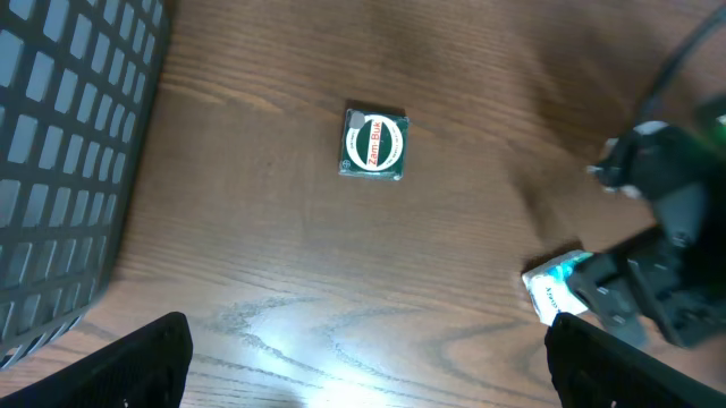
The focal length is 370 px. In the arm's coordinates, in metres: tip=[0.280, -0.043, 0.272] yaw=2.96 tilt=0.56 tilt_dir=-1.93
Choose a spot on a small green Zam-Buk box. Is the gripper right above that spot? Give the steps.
Small green Zam-Buk box: at (377, 130)
Spot straight below the gripper: (333, 264)
Offset right in the picture ≈ 0.039 m
Offset up in the picture ≈ 0.131 m
Picture right, in the arm's axes = (cos(yaw), sin(yaw)) = (cos(2.96), sin(2.96)) = (-0.984, 0.181)
Picture up, in the arm's axes = (-sin(yaw), cos(yaw)) = (-0.181, -0.984)
Move = offset right × picture right + offset up × picture up = 0.039 × (-0.984, 0.181) + 0.131 × (-0.181, -0.984) = (-0.062, -0.122) m
Target = tip + move = (0.280, -0.043) + (-0.062, -0.122) = (0.218, -0.165) m
Distance to move = √((-0.062)² + (-0.122)²) = 0.137 m
Lined up (within 0.02 m)? 0.137 ≥ 0.02, so no
